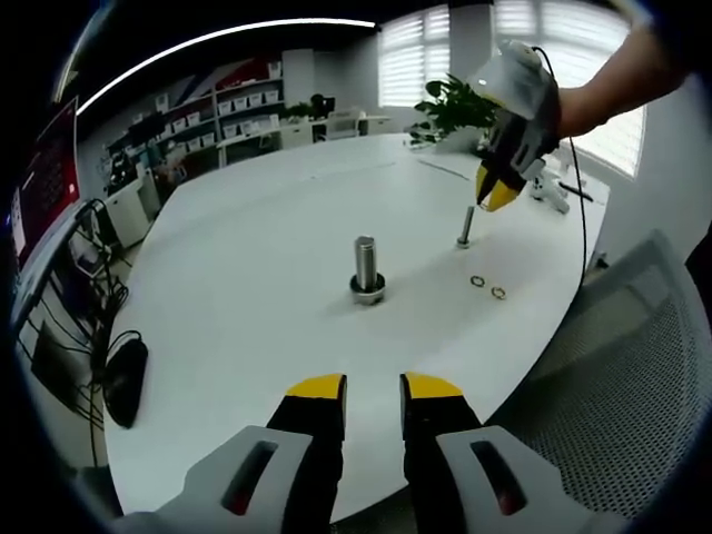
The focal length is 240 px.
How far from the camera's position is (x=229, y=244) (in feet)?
1.123

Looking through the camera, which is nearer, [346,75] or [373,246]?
[373,246]

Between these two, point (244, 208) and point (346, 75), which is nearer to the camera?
point (244, 208)

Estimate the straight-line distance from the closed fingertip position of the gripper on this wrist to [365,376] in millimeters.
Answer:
69

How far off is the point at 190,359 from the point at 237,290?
0.350ft

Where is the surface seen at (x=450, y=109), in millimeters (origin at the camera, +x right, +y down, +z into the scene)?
(327, -657, 758)

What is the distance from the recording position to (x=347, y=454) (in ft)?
0.431

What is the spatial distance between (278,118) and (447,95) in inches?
109.95

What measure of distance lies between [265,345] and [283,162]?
74.1 centimetres

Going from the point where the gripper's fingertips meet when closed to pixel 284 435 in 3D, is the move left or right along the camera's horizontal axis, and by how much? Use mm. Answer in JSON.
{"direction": "left", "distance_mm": 25}

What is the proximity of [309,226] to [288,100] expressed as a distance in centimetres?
514.9

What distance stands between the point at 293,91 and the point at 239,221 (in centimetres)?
512.5

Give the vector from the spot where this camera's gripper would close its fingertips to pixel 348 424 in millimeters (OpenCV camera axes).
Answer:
(-13, 65, 25)

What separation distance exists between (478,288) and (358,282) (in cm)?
14.0

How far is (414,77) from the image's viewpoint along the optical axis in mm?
2610

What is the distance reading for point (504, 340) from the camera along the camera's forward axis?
0.199 meters

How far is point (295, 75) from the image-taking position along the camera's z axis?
350.1cm

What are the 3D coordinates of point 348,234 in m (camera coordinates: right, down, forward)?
(-0.031, -0.055, 0.348)

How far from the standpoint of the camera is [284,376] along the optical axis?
18.0 cm

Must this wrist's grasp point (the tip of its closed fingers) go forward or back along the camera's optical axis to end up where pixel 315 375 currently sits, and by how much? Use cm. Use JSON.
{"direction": "forward", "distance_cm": 5.9}

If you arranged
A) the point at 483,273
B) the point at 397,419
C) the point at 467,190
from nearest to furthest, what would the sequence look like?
the point at 397,419 → the point at 483,273 → the point at 467,190

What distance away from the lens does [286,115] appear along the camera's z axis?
2.701 meters

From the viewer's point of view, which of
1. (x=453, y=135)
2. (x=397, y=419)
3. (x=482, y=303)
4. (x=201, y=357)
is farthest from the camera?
(x=453, y=135)

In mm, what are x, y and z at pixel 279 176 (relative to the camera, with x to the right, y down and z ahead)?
(-261, -274, 609)

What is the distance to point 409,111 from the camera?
3.054 m

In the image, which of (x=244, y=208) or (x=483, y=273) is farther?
(x=244, y=208)

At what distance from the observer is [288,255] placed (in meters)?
0.313
